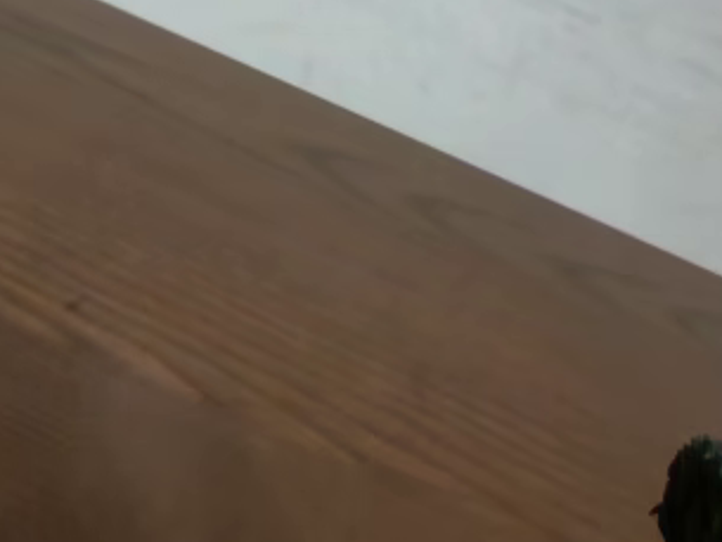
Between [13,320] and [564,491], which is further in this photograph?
[564,491]

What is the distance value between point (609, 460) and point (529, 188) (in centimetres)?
28.1

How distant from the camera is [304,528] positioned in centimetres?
29.6

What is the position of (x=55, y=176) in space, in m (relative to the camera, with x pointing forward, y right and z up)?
(0.393, -0.161, 0.050)

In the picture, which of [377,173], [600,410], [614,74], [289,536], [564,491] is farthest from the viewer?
[614,74]

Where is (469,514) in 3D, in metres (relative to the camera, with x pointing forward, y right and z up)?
(0.337, 0.045, -0.102)

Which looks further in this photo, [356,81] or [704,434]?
[356,81]

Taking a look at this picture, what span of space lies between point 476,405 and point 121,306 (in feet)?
0.59

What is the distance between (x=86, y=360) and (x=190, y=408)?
4.7 centimetres

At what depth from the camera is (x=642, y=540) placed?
37.2cm

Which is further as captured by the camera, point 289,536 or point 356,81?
point 356,81

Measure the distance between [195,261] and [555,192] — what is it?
1.148ft

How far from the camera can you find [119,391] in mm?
306

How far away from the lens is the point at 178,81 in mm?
530

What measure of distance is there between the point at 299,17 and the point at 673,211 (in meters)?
0.34

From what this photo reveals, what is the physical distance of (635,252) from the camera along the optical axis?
629 millimetres

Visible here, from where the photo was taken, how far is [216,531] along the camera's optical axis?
0.28 meters

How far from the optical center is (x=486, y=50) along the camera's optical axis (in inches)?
22.73

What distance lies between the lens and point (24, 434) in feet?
0.90

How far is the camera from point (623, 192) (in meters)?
0.63

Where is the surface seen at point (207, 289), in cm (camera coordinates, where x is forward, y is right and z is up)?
(37.4, -7.6, -0.9)

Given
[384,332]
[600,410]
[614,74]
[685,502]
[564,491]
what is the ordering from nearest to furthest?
[685,502], [564,491], [384,332], [600,410], [614,74]

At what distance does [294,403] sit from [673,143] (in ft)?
1.34
